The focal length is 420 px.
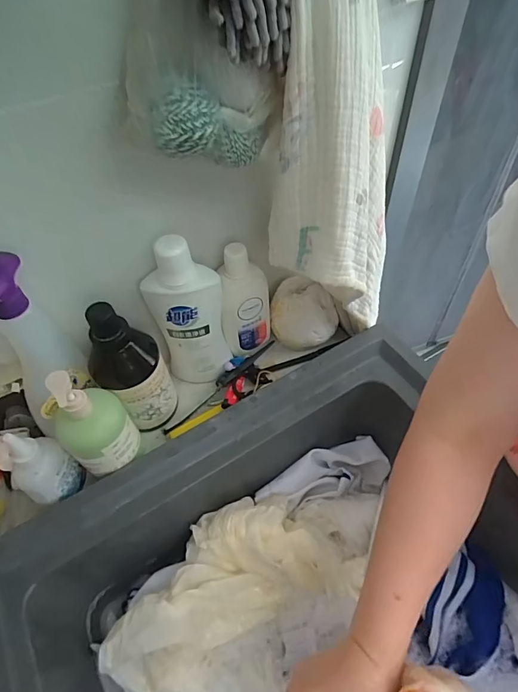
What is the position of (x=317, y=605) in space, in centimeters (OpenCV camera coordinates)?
(7.1, 31.4, 50.5)

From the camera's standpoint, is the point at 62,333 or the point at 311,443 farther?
the point at 311,443

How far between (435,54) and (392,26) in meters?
0.075

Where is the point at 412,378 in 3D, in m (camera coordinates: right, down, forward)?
(0.217, 0.046, 0.588)

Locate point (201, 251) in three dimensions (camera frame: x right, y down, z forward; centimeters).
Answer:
(-7.4, -12.1, 53.4)

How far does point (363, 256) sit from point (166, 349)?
30.9 cm

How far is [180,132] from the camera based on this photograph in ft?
1.121

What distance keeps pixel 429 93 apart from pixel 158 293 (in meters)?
0.426

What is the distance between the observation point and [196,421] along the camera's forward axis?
55.4 cm

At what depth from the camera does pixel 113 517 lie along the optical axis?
0.485m

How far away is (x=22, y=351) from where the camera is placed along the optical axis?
1.508 feet

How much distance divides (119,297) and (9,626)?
0.372m

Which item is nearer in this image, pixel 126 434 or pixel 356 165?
pixel 356 165

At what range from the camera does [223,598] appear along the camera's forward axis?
0.494 meters

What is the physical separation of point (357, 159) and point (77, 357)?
378mm

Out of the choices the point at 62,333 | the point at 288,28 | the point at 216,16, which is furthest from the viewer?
the point at 62,333

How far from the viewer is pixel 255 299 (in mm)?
557

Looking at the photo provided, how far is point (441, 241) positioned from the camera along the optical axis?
1113 mm

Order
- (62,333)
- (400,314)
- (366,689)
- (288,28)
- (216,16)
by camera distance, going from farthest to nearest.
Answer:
1. (400,314)
2. (62,333)
3. (366,689)
4. (288,28)
5. (216,16)

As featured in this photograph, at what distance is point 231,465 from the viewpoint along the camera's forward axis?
531 millimetres

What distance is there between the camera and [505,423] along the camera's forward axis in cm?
33.2

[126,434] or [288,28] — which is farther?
[126,434]

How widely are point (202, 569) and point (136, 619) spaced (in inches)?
3.40
